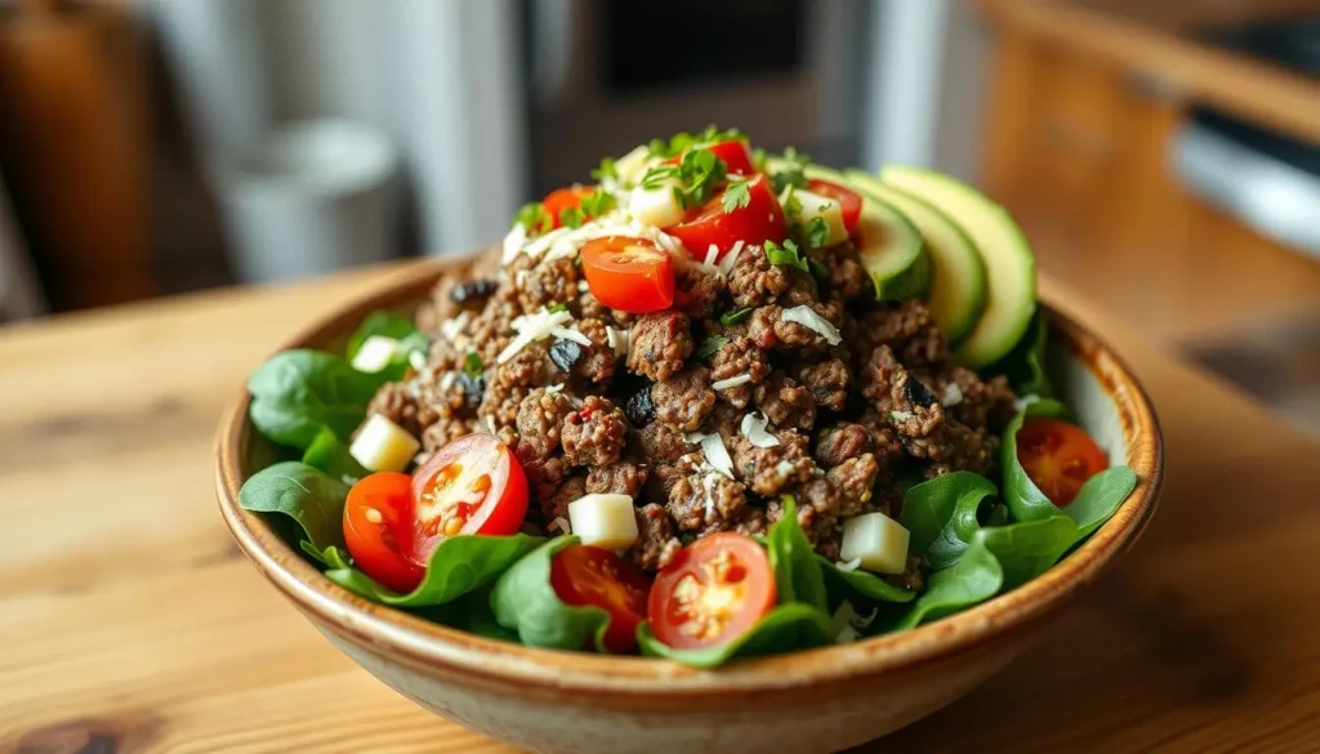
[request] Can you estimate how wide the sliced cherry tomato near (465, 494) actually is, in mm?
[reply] 21 millimetres or so.
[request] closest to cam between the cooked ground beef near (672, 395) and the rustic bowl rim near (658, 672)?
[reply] Going with the rustic bowl rim.
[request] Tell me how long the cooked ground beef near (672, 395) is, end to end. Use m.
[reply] Probably 0.137 metres.
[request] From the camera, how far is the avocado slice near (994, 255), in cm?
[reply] Maybe 42.5 centimetres.
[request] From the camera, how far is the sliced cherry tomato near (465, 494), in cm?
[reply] Maybe 36.8 centimetres.
